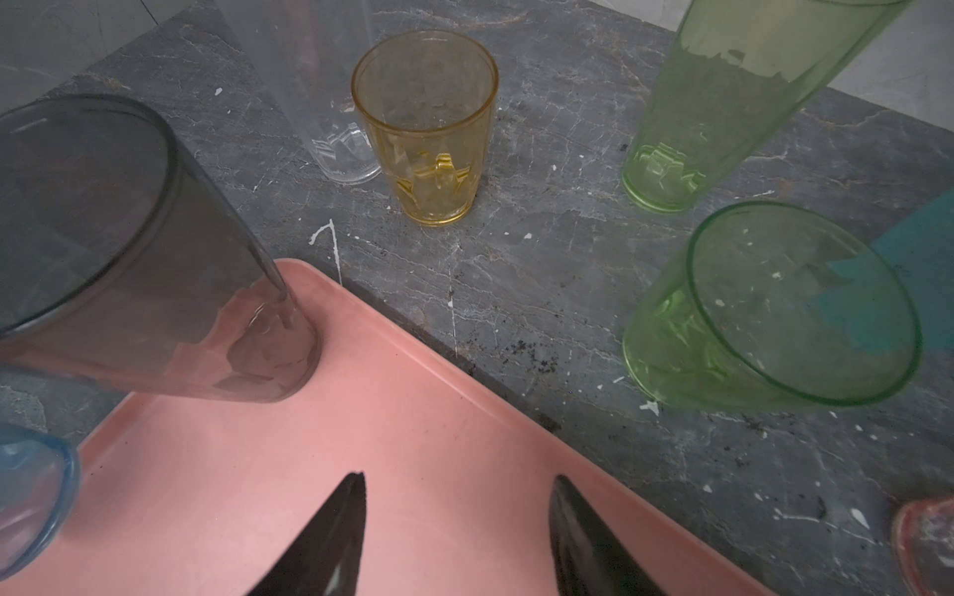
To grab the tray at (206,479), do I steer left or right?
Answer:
left
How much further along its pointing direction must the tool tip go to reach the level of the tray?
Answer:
67 mm
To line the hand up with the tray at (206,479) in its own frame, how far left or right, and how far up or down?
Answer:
140 mm to the left, 85 mm down
